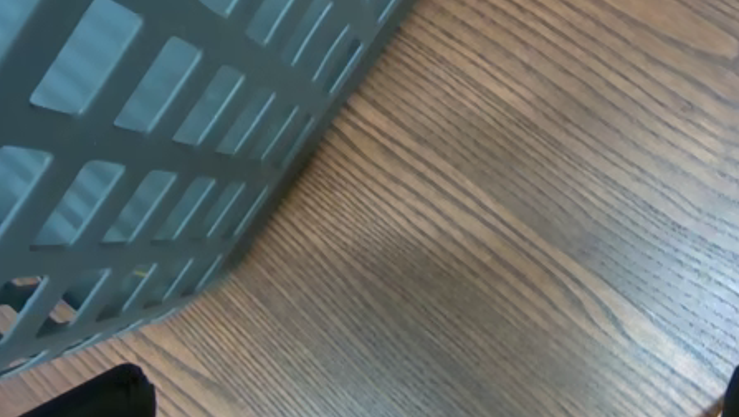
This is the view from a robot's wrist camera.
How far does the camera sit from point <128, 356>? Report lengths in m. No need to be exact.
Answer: Approx. 0.30 meters.
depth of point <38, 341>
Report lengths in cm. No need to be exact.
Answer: Approx. 17 centimeters.
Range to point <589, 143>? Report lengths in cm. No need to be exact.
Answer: Approx. 24 centimeters.
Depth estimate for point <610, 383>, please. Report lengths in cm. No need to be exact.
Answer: Approx. 23 centimeters.
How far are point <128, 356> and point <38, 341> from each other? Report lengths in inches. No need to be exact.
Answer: Approx. 6 inches.
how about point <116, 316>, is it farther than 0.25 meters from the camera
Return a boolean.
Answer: False
